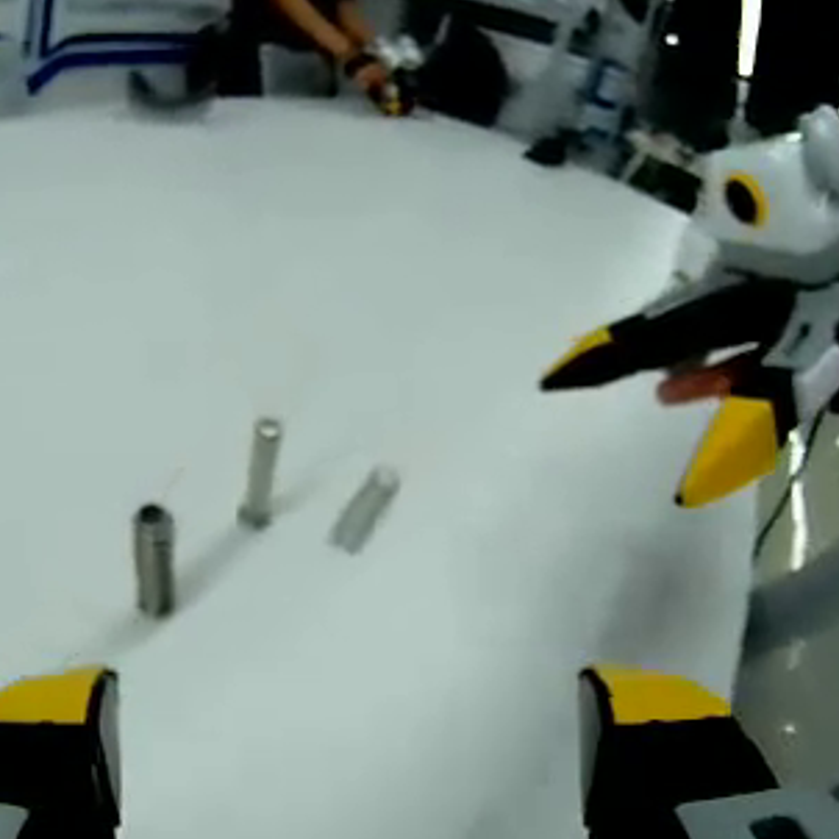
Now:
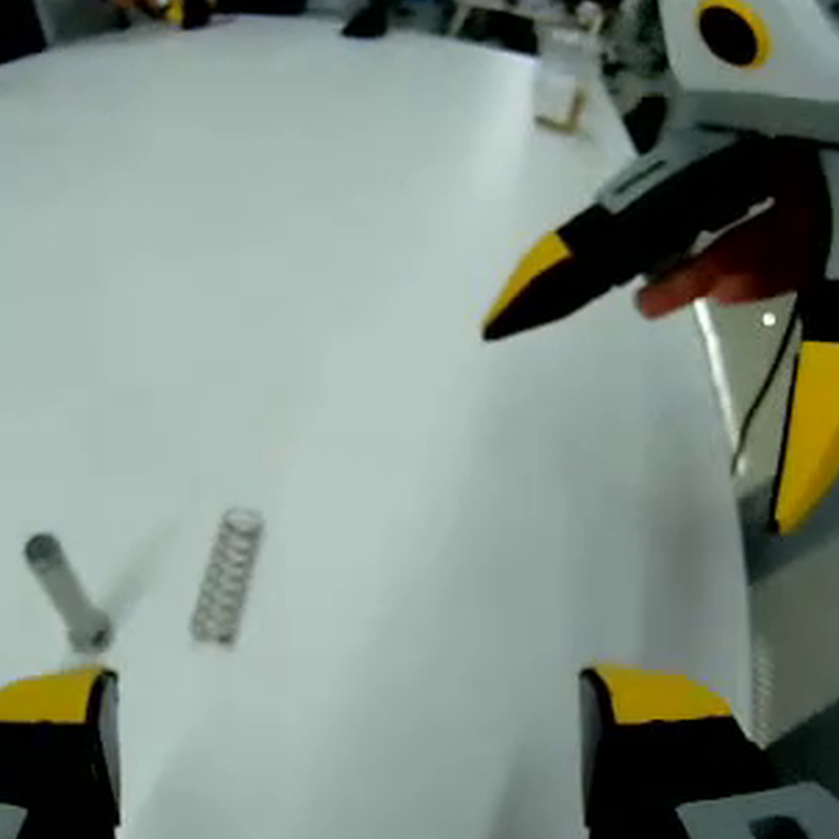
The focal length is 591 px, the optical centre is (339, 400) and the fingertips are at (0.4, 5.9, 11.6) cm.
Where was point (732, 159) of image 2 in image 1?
[740, 294]
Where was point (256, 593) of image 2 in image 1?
[380, 533]
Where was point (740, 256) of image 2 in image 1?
[735, 368]
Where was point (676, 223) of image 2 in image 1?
[691, 334]
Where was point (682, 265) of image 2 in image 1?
[693, 369]
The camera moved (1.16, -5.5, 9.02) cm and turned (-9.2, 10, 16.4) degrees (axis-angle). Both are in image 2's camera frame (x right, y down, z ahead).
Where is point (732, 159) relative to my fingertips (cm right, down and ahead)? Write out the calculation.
Match in image 1: (740, 294)
Lens distortion: too large to triangulate
Depth ≈ 16.5 cm
Right of the camera ≈ 14.1 cm
Down from the camera ≈ -8.6 cm
Offset = (right, down, depth) - fingertips = (14.1, -8.6, 16.5) - (0.4, 5.9, 11.6) = (13.7, -14.5, 4.9) cm
Between the fingers? no
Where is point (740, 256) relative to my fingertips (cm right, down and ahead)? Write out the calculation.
Match in image 1: (735, 368)
Lens distortion: too large to triangulate
Depth ≈ 18.1 cm
Right of the camera ≈ 15.1 cm
Down from the camera ≈ -5.4 cm
Offset = (right, down, depth) - fingertips = (15.1, -5.4, 18.1) - (0.4, 5.9, 11.6) = (14.7, -11.3, 6.5) cm
Between the fingers? no
